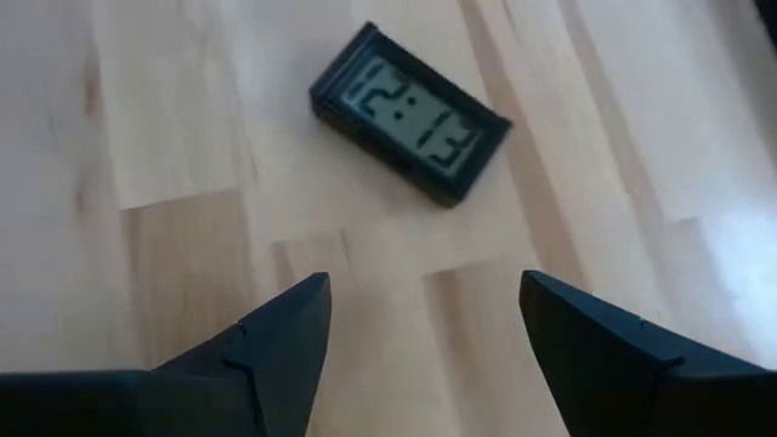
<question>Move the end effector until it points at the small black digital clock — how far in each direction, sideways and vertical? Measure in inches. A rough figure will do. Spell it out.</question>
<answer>Left one inch, then up two inches</answer>
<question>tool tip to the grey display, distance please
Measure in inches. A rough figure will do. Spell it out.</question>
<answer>Two inches</answer>
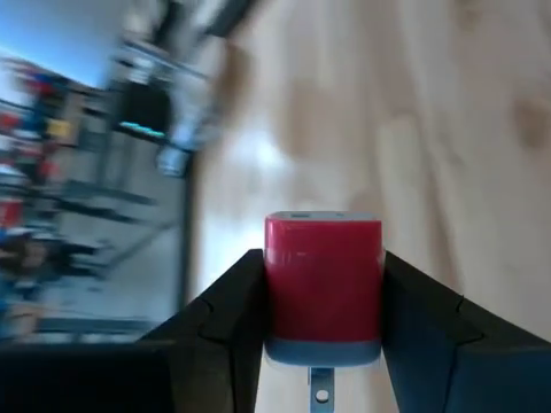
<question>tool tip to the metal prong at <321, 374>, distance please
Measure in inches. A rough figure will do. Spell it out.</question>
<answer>One inch</answer>
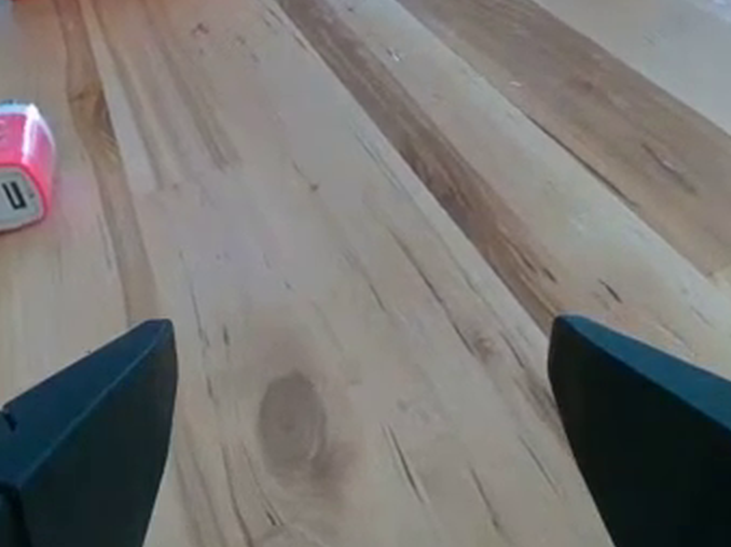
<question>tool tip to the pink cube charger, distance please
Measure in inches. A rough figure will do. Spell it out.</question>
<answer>Six inches</answer>
